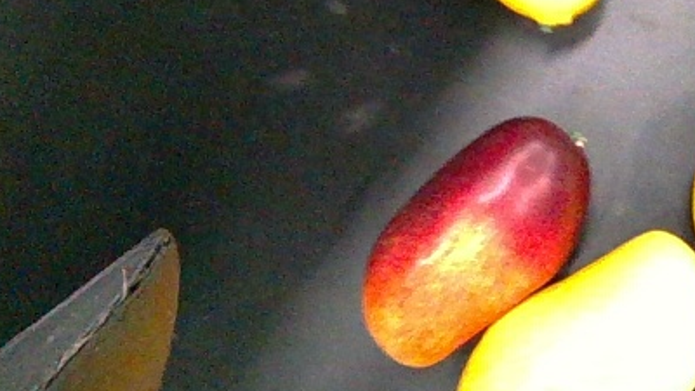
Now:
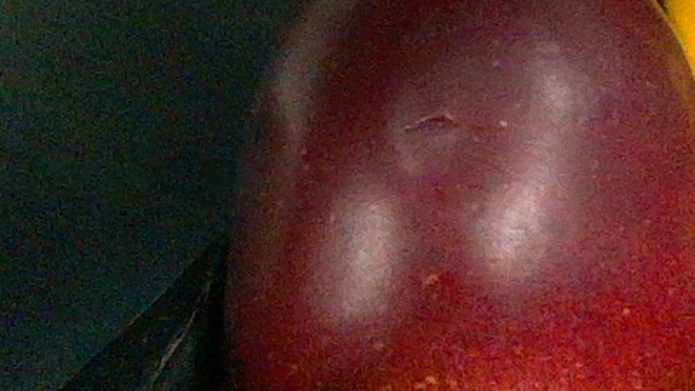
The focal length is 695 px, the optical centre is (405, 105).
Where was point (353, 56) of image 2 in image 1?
moved
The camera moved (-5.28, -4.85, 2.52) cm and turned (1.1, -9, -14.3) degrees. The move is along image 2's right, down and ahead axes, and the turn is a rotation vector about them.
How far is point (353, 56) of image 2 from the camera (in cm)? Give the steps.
Same point in image 1: it moved, so can't triangulate
Depth by eye ≈ 7.4 cm
